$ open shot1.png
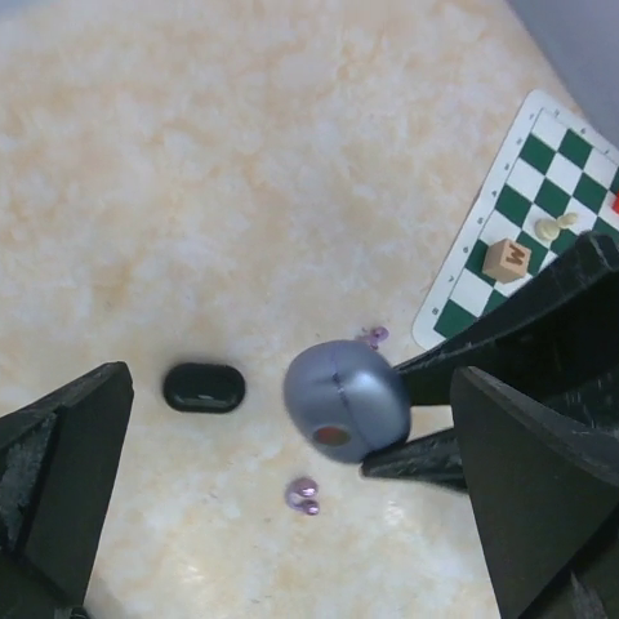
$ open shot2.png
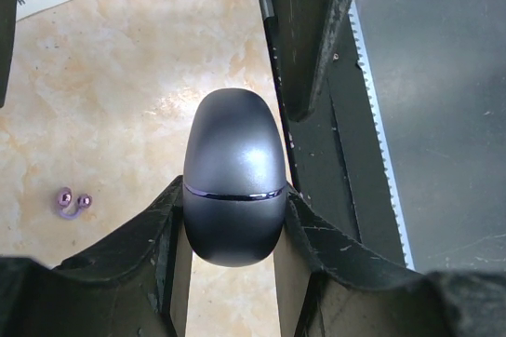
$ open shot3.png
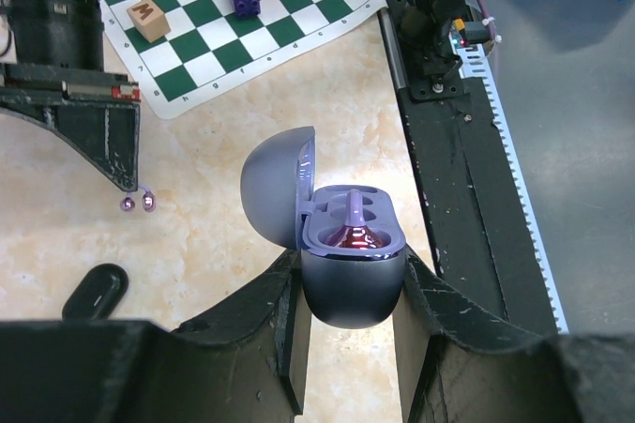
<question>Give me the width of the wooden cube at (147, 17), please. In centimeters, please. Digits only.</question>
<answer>3.4</answer>
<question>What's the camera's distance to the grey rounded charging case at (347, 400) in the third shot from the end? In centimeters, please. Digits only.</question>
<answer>21.2</answer>
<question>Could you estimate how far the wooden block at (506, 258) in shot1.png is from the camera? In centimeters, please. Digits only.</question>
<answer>52.5</answer>
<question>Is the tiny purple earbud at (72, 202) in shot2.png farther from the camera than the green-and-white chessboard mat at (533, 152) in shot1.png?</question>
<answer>no</answer>
